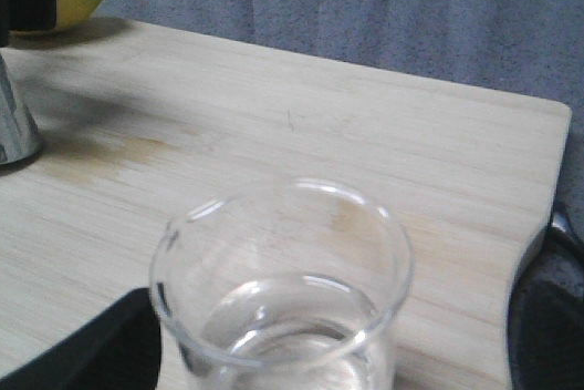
(1) fingertips to the cup, forward component along the approach axis only?
Solution: approximately 1.3 inches
(2) The cup is to the right of the end effector, true? (Y/N)
Solution: N
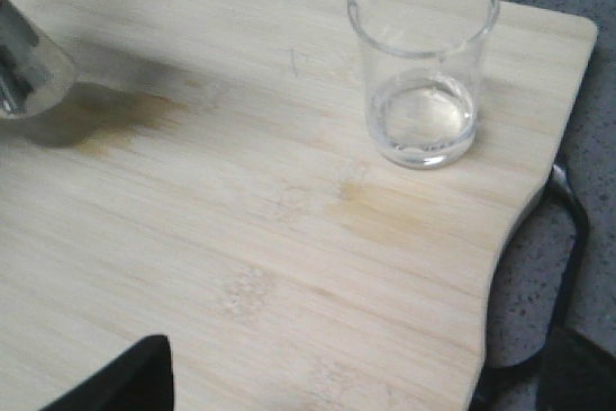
(3) fingertips to the cup near [418, 55], forward component along the approach axis only?
Solution: approximately 3.2 inches
(4) The cup near [418, 55] is to the right of the end effector, true? (Y/N)
Solution: Y
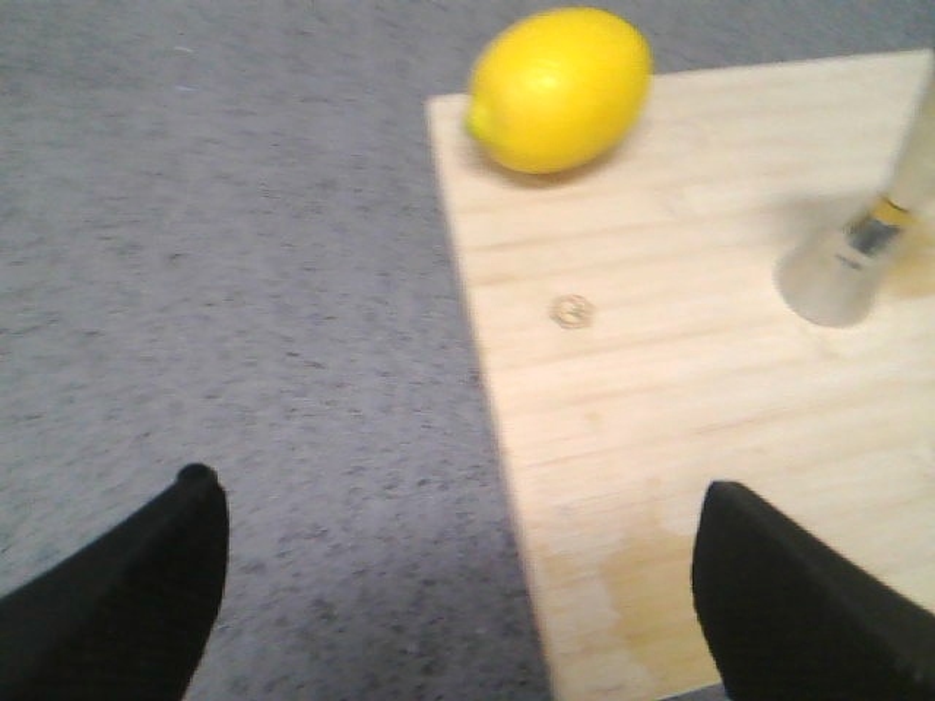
(5) fingertips to the lemon, forward component along the approach axis only?
Solution: approximately 7.9 inches
(6) The lemon is to the right of the end effector, true? (Y/N)
Solution: Y
